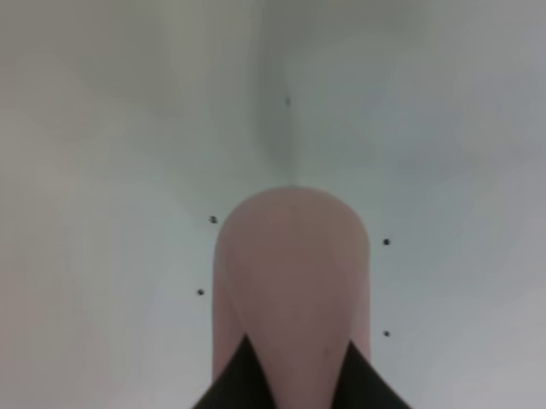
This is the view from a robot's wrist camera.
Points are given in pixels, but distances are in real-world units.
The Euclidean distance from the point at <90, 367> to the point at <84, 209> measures 3 inches.
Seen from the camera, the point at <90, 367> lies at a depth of 9 inches.
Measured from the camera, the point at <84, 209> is 8 inches away.
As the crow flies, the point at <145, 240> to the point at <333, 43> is 4 inches.
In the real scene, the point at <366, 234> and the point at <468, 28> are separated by 3 inches, point to point.
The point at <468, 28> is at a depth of 7 inches.
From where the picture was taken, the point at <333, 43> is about 7 inches away.
